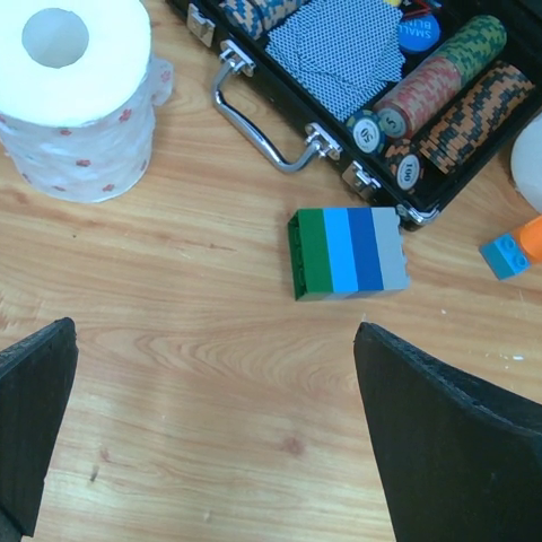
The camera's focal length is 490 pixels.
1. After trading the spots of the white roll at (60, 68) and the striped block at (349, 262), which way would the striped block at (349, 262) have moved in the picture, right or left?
Left
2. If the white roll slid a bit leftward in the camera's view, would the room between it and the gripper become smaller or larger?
Larger
